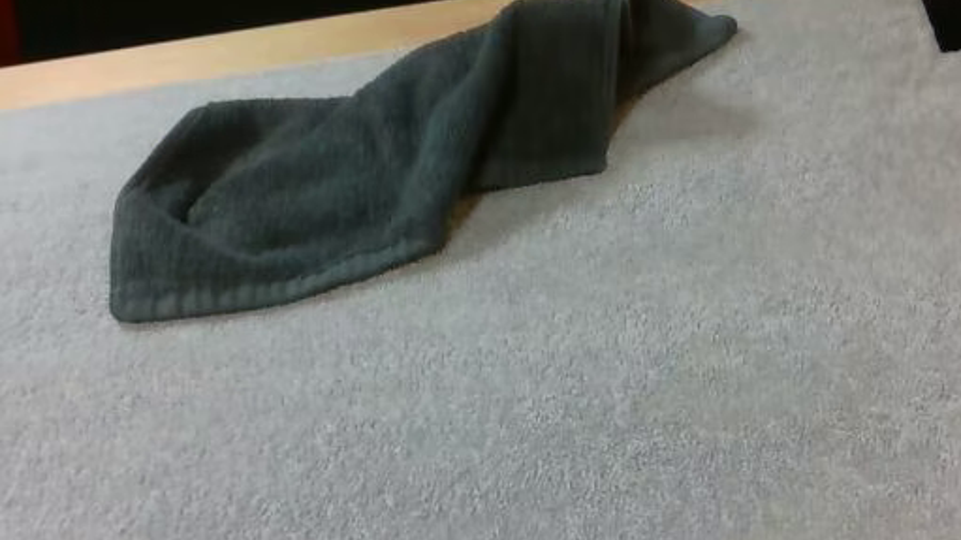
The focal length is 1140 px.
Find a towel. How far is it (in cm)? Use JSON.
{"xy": [269, 202], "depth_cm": 57.8}
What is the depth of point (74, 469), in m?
0.50
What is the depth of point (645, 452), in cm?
44.3
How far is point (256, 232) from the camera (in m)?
0.57
